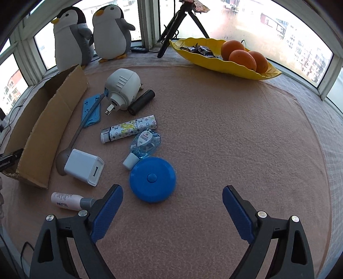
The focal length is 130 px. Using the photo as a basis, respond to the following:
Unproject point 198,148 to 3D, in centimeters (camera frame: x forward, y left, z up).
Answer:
(16.8, -3.3, 0.1)

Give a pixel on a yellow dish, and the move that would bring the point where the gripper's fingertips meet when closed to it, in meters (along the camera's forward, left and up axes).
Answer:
(225, 62), offset (0.070, -0.101, 0.202)

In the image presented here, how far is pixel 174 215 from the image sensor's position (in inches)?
5.06

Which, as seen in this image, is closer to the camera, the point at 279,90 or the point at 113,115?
the point at 113,115

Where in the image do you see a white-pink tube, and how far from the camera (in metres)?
(68, 201), 0.113 metres

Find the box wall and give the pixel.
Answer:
(49, 126)

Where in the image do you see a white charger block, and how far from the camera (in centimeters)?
(83, 166), 13.1 centimeters

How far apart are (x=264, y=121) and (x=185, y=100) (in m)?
0.147

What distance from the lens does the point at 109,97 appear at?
18.4cm

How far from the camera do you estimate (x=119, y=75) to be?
165 mm

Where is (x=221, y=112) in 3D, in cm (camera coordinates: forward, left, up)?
(19.9, -8.0, 6.0)

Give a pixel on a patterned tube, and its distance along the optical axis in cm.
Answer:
(128, 131), 17.0 cm

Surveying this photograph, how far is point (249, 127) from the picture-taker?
0.185 meters

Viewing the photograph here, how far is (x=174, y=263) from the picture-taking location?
10.1 centimetres

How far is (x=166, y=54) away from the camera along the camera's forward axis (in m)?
0.329

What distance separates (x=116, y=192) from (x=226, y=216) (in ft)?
0.381

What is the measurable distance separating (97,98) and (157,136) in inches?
6.48

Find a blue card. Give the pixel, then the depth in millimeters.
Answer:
(95, 117), 193 millimeters

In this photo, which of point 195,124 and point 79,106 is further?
point 79,106

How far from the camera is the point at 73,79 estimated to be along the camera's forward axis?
0.584ft

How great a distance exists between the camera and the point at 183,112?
198 mm

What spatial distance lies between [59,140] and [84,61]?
36.0 cm

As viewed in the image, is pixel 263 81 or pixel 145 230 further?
pixel 263 81
